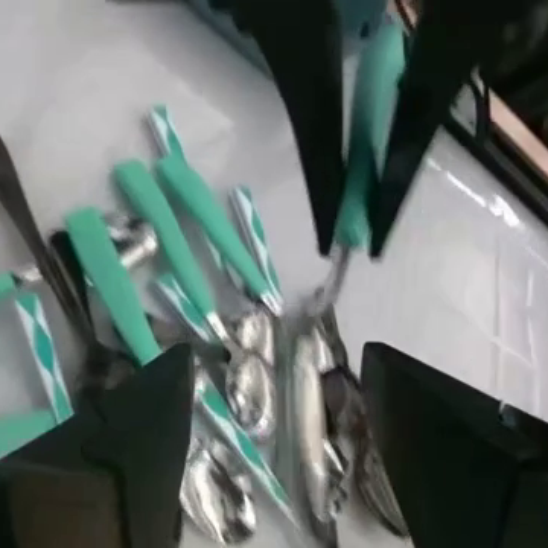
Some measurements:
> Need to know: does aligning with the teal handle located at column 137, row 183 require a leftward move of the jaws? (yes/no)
Yes.
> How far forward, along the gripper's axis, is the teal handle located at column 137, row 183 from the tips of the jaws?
0.204 metres.
